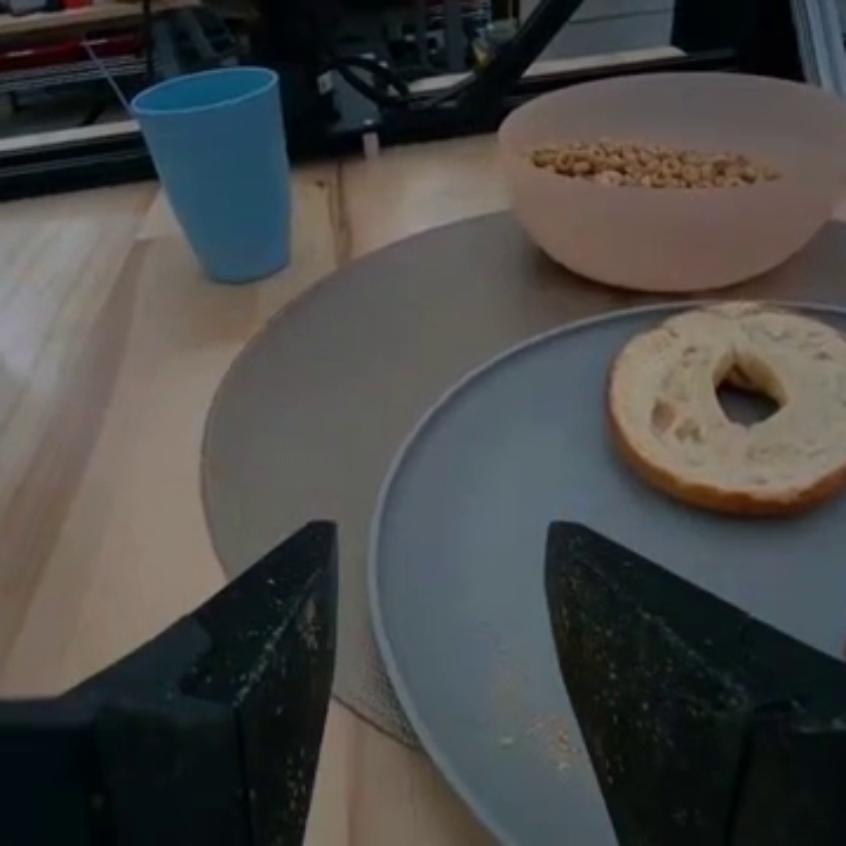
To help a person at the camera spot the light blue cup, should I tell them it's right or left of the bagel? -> left
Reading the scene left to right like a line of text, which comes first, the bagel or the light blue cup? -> the light blue cup
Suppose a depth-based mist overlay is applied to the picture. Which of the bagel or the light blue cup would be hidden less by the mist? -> the bagel
